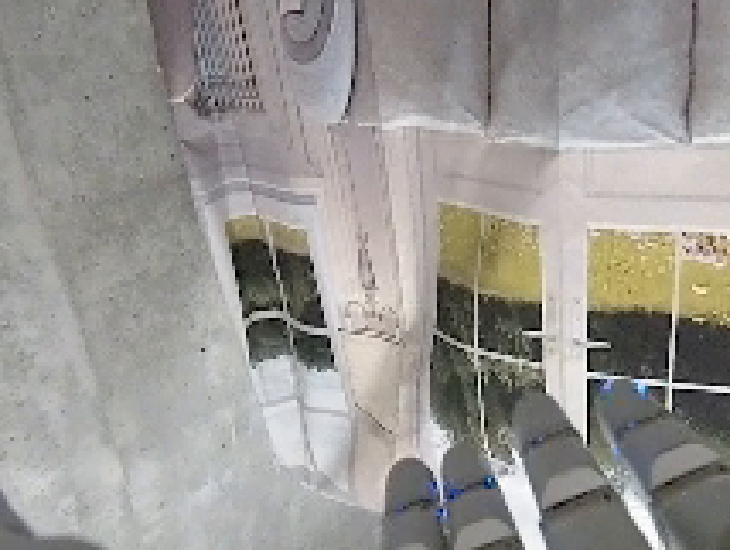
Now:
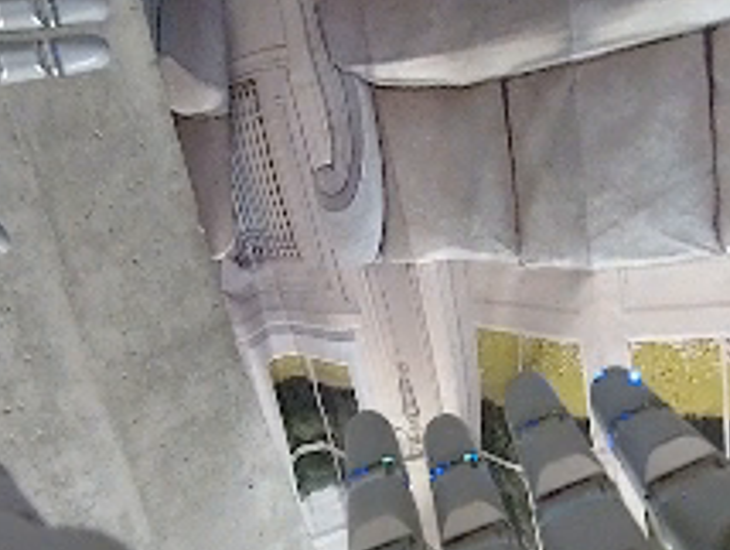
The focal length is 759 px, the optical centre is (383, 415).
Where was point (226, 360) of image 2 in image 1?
[181, 215]
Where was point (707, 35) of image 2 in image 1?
out of view
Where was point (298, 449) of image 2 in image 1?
[251, 314]
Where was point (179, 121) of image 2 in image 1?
out of view
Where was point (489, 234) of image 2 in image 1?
[459, 102]
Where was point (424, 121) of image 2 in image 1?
out of view
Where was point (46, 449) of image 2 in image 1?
out of view
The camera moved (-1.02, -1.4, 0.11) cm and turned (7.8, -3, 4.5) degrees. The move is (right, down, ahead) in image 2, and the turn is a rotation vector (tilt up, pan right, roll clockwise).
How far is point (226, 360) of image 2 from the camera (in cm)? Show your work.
In image 1: (181, 215)
Lens distortion: small, but non-square pixels can throw off triangulation
Estimated depth: about 97.9 cm
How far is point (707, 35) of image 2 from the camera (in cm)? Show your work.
In image 1: out of view, so can't triangulate
Estimated depth: about 51.7 cm
